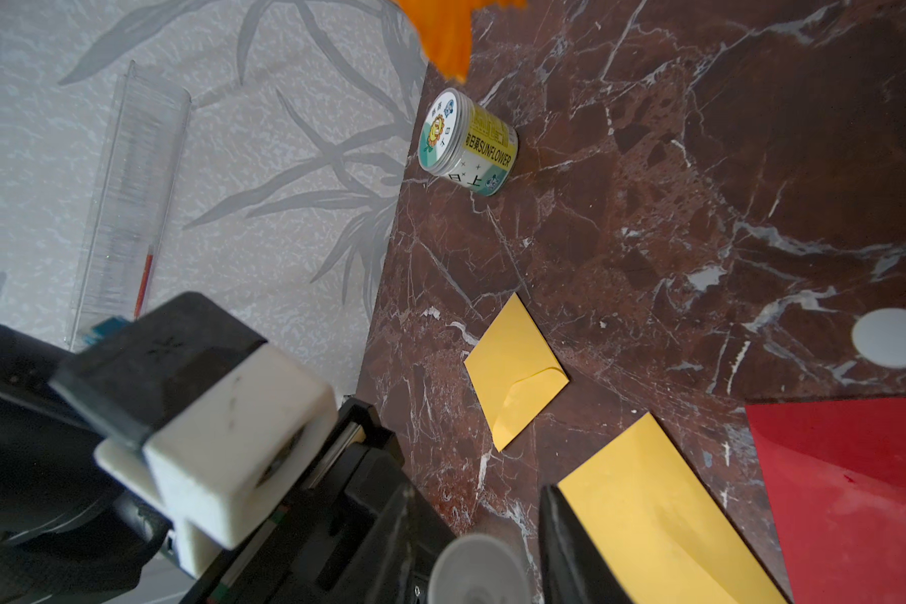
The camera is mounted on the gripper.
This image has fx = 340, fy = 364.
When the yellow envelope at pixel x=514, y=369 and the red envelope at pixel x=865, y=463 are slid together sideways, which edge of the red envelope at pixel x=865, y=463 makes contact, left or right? left
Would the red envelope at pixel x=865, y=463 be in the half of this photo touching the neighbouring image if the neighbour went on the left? no
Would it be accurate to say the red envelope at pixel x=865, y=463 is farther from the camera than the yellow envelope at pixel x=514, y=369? no
